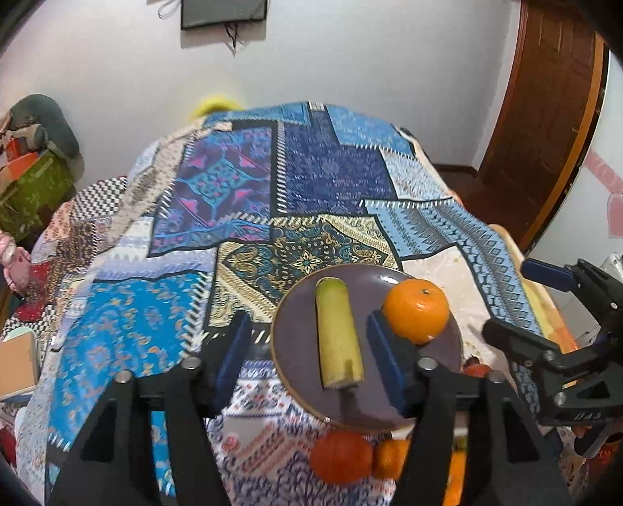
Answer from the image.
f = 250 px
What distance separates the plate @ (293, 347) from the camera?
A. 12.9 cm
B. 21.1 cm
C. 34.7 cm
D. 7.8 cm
B.
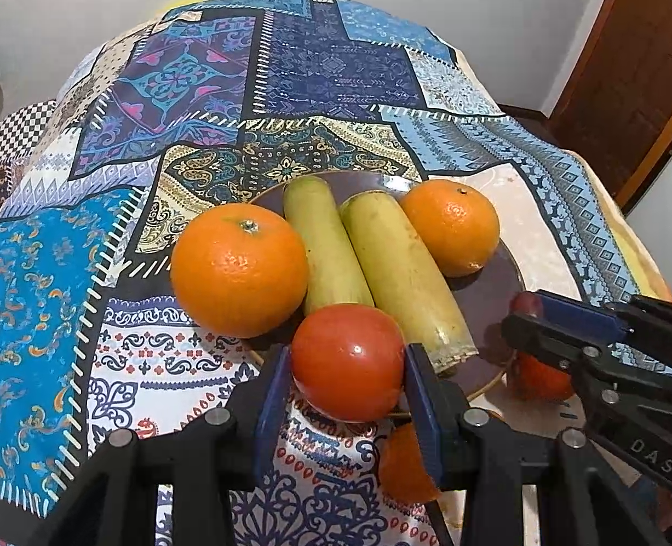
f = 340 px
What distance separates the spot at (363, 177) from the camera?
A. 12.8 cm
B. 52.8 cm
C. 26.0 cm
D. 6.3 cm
C.
